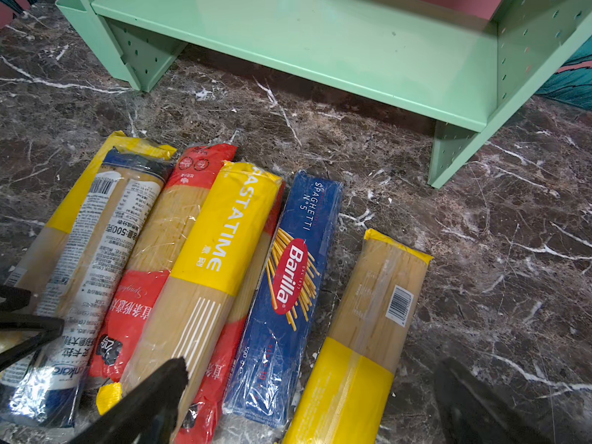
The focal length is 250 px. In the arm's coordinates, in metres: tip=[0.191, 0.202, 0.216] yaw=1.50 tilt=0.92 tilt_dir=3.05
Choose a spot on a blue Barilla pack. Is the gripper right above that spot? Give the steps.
Blue Barilla pack: pixel (266, 370)
Going straight down, the gripper lands at: (301, 363)
Gap right in the image ≈ -0.034 m
Gap up in the image ≈ -0.005 m
Image right, in the arm's axes = (cos(yaw), sin(yaw)) = (cos(1.50), sin(1.50)) = (0.071, 0.997)
Image up, in the arm's axes = (-sin(yaw), cos(yaw)) = (-0.997, 0.071)
Move = gap right · image right + gap up · image up = -0.034 · (0.071, 0.997) + (-0.005) · (-0.997, 0.071) = (0.003, -0.034) m
New position = tip + move = (0.191, 0.202) + (0.003, -0.034) = (0.194, 0.168) m
Length of the move = √(0.003² + (-0.034)²) = 0.034 m
Lined up (within 0.02 m)? 0.034 ≥ 0.02, so no
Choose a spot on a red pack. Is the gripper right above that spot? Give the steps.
Red pack: pixel (199, 164)
Going straight down, the gripper lands at: (301, 363)
Gap right in the image ≈ -0.137 m
Gap up in the image ≈ 0.222 m
Image right, in the arm's axes = (cos(yaw), sin(yaw)) = (cos(1.50), sin(1.50)) = (0.071, 0.997)
Image up, in the arm's axes = (-sin(yaw), cos(yaw)) = (-0.997, 0.071)
Move = gap right · image right + gap up · image up = -0.137 · (0.071, 0.997) + 0.222 · (-0.997, 0.071) = (-0.231, -0.121) m
New position = tip + move = (0.191, 0.202) + (-0.231, -0.121) = (-0.040, 0.081) m
Length of the move = √((-0.231)² + (-0.121)²) = 0.261 m
Lined up (within 0.02 m)? 0.261 ≥ 0.02, so no
